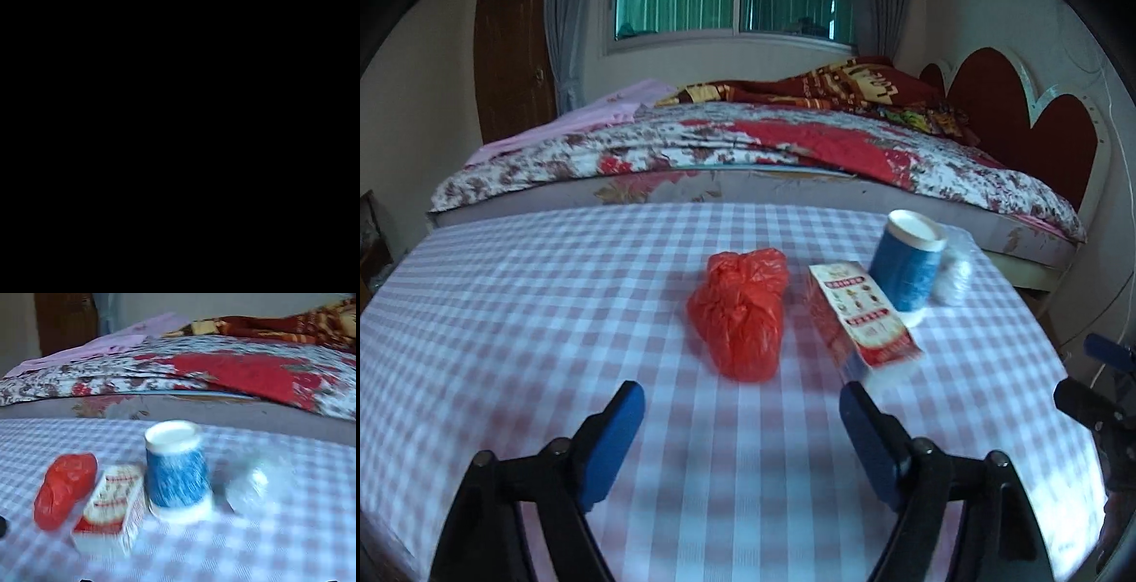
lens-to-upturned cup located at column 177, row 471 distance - 23.2 cm
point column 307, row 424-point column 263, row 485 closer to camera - Point column 263, row 485
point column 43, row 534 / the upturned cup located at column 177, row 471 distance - 17.2 cm
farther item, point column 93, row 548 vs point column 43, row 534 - Point column 43, row 534
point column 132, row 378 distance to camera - 57.1 cm
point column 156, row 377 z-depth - 55.0 cm
